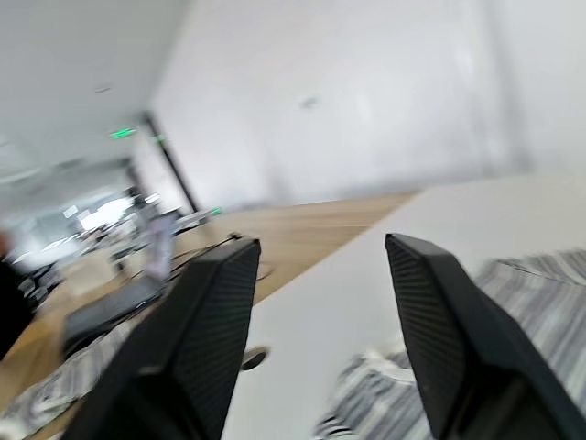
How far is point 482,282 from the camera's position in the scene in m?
0.33

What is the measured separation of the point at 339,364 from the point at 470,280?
10.87 inches

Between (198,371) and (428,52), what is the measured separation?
3.629ft

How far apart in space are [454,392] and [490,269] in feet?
1.15

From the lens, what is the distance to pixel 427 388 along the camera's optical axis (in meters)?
0.07

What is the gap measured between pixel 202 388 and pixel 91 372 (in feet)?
1.79

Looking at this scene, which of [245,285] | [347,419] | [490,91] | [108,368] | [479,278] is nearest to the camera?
[108,368]

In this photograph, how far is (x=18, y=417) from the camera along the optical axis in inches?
15.91

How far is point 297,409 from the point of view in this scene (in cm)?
27.4

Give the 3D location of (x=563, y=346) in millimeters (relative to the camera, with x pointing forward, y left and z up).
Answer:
(221, -210, -90)

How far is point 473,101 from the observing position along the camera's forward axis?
2.765 ft

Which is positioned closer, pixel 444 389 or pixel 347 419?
pixel 444 389

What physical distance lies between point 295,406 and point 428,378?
0.817 ft

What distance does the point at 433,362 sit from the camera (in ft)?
0.22

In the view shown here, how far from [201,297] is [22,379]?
2.423 feet

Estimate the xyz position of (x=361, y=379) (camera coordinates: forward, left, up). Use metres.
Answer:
(0.275, -0.057, -0.143)

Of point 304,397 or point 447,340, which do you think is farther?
point 304,397

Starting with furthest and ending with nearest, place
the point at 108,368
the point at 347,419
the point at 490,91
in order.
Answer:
the point at 490,91, the point at 347,419, the point at 108,368

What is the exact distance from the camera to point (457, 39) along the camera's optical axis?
2.685ft

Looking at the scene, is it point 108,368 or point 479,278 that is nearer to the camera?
point 108,368

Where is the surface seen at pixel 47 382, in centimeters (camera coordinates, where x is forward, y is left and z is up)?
(45.6, 42.8, -24.6)

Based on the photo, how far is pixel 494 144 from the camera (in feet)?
2.77

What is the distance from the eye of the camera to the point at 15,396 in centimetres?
47.4
